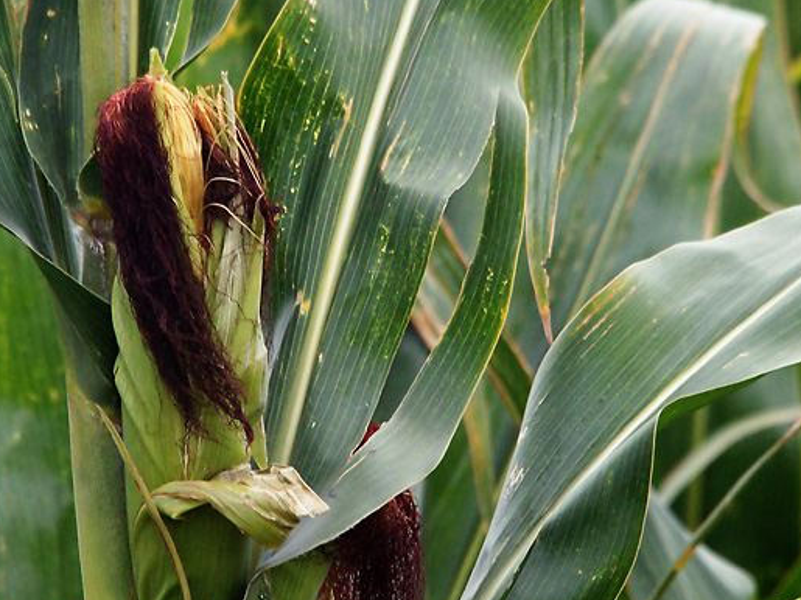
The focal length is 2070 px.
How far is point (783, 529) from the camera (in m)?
1.409
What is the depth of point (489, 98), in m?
0.893
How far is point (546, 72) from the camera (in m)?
1.013
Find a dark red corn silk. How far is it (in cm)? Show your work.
Position in the image: (162, 258)
Opposite edges: (115, 94), (204, 429)
Size in pixels = √((204 − 115)² + (429 − 94)²) = 347 px
True size ≈ 13.9 cm
Distance from the camera = focal length × true size / size in pixels = 2070 × 13.9 / 347 = 82.9 cm
